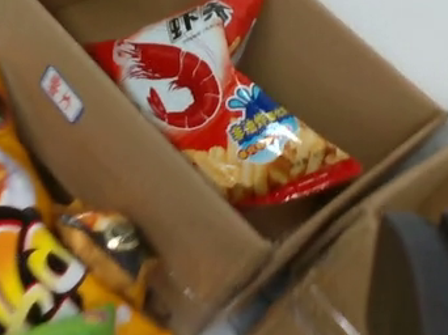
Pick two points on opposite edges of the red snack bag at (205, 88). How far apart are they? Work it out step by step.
Actual size ≈ 16.9 cm
Opposite edges: (147, 26), (304, 194)
Size in the image = sqrt((304 - 147)^2 + (194 - 26)^2) = 230 px
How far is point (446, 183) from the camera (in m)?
0.563
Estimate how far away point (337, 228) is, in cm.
47.0
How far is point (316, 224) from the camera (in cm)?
46.1
